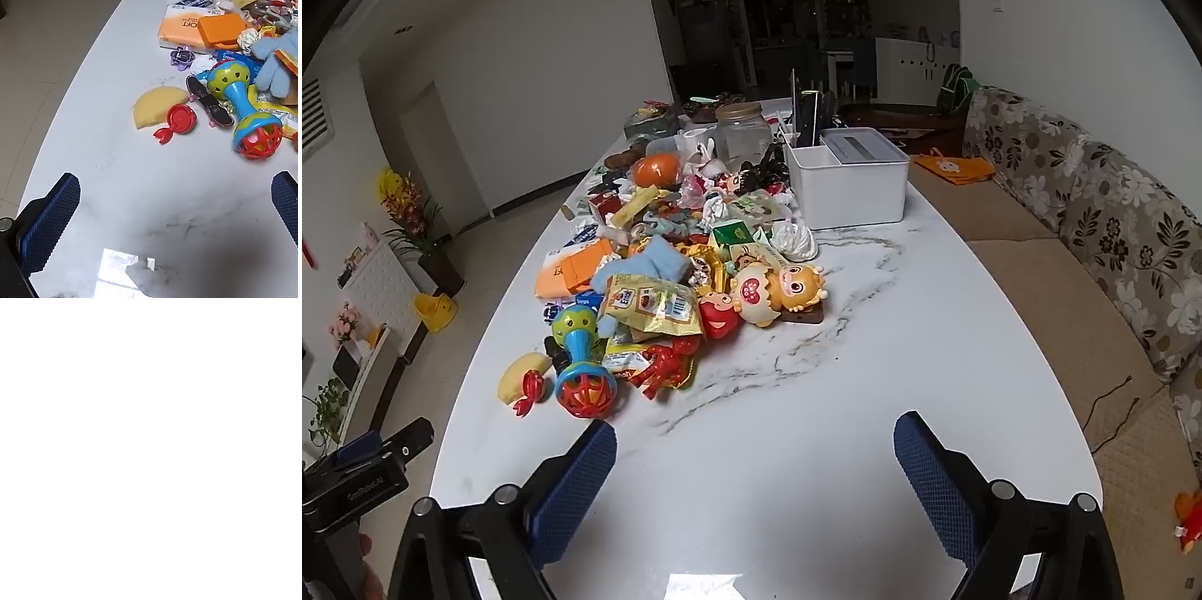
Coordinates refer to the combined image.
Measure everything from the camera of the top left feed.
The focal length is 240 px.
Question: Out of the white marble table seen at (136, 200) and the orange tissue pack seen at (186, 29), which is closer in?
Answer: the white marble table

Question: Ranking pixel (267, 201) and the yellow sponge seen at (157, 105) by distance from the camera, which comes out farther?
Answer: the yellow sponge seen at (157, 105)

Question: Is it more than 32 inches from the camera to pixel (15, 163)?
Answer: yes

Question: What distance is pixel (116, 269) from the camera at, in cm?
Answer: 24.4 centimetres

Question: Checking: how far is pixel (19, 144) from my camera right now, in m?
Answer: 1.239 metres

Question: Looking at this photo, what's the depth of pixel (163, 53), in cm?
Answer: 40.1 centimetres

